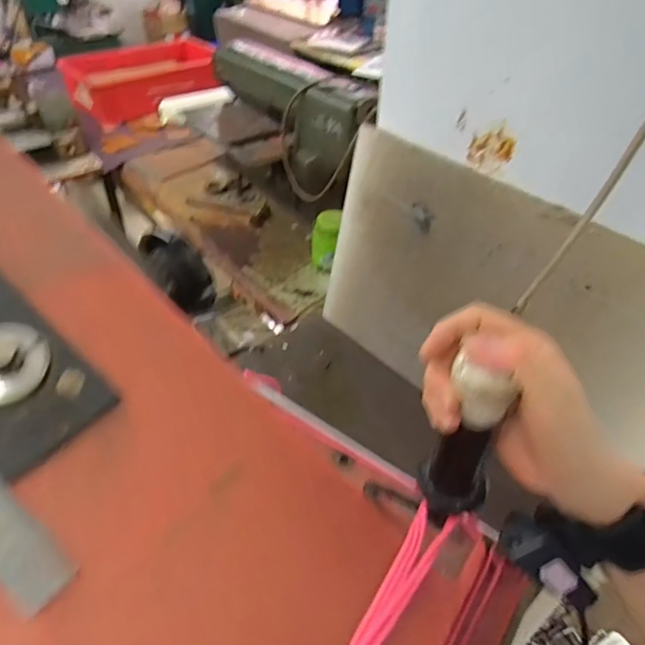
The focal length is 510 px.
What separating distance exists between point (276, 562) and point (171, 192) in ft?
4.351

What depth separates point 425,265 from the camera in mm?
790

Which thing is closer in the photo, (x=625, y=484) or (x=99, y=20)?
(x=625, y=484)

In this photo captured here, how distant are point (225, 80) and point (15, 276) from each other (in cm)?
132.1

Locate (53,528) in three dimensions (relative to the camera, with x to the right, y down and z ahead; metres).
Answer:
(-0.133, 0.102, 0.254)

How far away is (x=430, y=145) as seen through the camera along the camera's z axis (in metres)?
0.752

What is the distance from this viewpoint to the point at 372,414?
59.9cm

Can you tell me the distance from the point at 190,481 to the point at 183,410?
42mm

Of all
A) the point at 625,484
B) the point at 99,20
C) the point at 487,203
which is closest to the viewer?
the point at 625,484

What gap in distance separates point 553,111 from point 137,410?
1.748ft

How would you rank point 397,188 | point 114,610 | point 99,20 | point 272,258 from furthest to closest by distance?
point 99,20 > point 272,258 > point 397,188 > point 114,610

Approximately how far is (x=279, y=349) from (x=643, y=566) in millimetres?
464

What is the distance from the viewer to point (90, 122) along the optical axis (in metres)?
1.776

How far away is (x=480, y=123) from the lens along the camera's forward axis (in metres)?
0.674

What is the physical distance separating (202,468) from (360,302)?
63.3 cm

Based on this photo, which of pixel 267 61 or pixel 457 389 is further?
pixel 267 61

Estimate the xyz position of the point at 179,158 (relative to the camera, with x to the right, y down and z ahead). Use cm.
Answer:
(-42.7, -49.1, 153.2)

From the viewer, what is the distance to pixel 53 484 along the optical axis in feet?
0.868

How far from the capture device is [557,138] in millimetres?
573

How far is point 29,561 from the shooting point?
9.51 inches

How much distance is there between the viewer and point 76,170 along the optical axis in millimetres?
1516

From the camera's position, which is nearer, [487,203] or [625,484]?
[625,484]

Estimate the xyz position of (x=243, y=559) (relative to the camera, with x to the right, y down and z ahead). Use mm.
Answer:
(-44, 134, 288)
